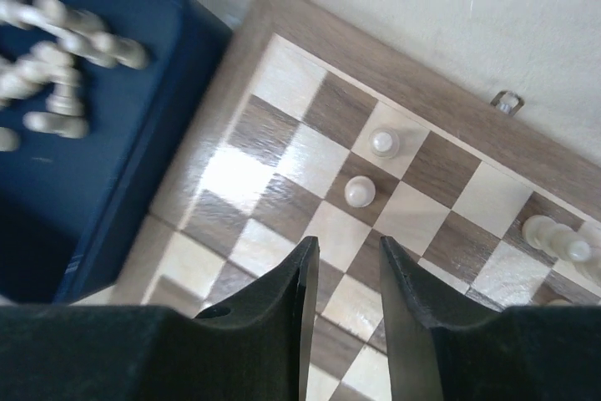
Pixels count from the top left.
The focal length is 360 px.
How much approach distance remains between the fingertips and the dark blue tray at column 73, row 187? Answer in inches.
3
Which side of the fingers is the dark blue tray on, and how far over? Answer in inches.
left: 7
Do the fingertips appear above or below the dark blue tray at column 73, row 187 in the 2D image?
below
